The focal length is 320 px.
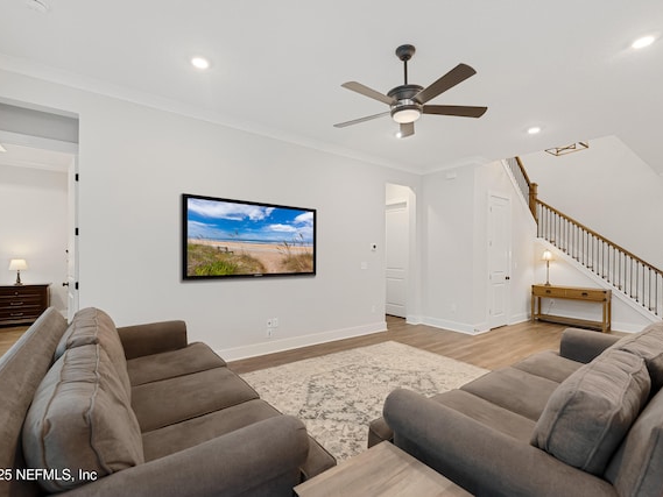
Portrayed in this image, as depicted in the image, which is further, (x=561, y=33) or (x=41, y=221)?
(x=41, y=221)

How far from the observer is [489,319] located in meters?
5.24

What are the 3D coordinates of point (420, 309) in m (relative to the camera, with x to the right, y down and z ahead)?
(1.59, 1.09, 5.73)

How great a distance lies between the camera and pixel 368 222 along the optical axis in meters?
5.01

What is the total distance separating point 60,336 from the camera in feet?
6.23

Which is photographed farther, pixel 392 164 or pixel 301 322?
pixel 392 164

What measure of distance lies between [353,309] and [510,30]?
146 inches

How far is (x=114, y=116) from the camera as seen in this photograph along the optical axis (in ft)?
10.3

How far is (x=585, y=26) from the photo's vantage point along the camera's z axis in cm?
211

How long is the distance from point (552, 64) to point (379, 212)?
2932 mm

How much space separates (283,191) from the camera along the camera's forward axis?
418 centimetres

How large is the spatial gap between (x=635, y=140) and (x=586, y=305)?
9.67 ft

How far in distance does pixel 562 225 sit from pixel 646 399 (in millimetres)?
6569

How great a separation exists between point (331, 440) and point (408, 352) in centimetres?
213

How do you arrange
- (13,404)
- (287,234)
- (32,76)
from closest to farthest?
(13,404) < (32,76) < (287,234)

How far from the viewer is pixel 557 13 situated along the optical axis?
202cm

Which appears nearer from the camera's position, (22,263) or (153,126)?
(153,126)

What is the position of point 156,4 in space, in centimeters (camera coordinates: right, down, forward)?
(-110, -154, 208)

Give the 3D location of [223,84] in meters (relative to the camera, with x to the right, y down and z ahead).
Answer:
(-1.00, -1.52, 3.03)

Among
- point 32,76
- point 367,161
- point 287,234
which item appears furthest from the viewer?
point 367,161

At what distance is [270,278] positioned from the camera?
13.4ft

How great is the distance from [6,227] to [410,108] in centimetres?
664

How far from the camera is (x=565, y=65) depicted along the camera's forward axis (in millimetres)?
2557
